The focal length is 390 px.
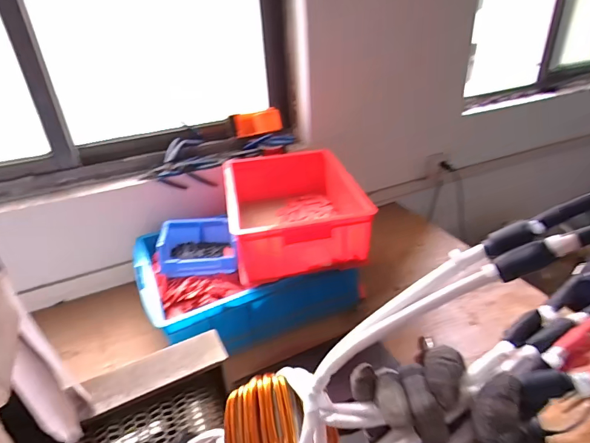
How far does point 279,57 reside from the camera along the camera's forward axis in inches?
45.35

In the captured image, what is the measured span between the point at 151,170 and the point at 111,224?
18.5cm

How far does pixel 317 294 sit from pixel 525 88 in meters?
1.34

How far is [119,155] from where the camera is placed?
112.1 centimetres

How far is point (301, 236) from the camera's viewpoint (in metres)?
0.81

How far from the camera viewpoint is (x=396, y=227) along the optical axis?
4.921ft

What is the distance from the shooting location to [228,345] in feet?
2.67

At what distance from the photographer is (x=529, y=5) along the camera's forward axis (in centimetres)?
146.4

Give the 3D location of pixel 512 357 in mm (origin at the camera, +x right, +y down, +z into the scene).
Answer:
(137, 86, 243)

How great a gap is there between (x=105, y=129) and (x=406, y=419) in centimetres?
110.8

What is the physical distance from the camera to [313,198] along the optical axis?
116.9cm

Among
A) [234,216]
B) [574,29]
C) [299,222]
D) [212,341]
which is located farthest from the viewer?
[574,29]

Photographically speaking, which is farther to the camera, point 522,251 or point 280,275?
point 280,275

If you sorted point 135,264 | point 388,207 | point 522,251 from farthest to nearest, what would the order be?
1. point 388,207
2. point 135,264
3. point 522,251

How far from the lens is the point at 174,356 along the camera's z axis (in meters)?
0.62

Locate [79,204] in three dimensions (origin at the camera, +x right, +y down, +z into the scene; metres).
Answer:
(-0.574, -0.046, 1.034)

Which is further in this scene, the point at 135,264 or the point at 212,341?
the point at 135,264

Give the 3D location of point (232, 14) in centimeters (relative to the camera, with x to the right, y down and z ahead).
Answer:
(-18.0, -59.1, 110.2)

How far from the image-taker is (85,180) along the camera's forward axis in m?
1.04

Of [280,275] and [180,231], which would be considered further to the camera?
[180,231]

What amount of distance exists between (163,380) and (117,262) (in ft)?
1.96

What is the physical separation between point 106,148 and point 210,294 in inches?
22.02

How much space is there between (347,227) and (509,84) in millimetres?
1373
